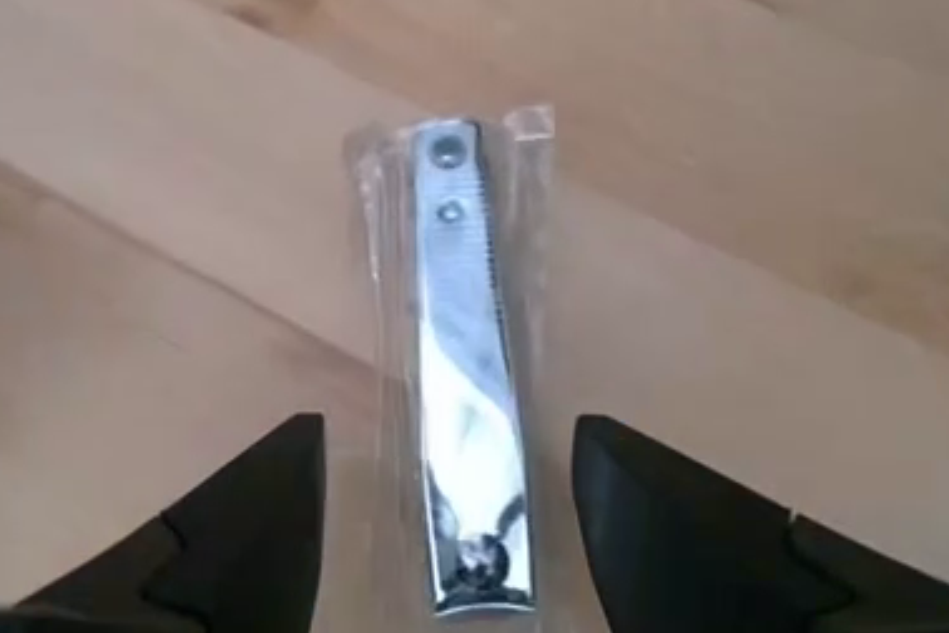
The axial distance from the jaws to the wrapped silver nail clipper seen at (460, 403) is 1.7 cm.
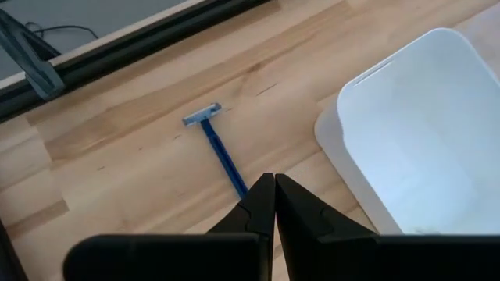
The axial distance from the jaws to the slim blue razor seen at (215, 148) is 14.6 cm.
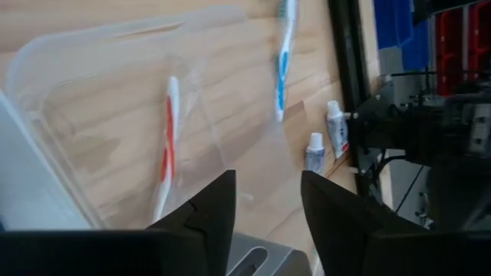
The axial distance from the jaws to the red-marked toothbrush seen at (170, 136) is 10.6 cm.
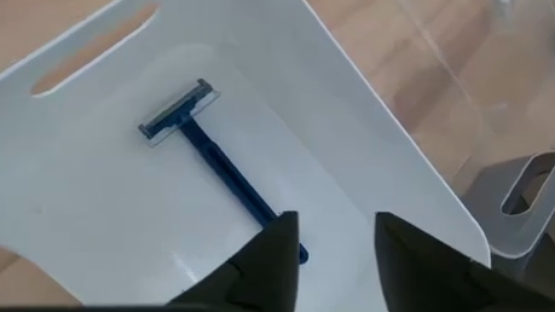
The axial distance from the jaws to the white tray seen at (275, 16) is 8.7 cm.
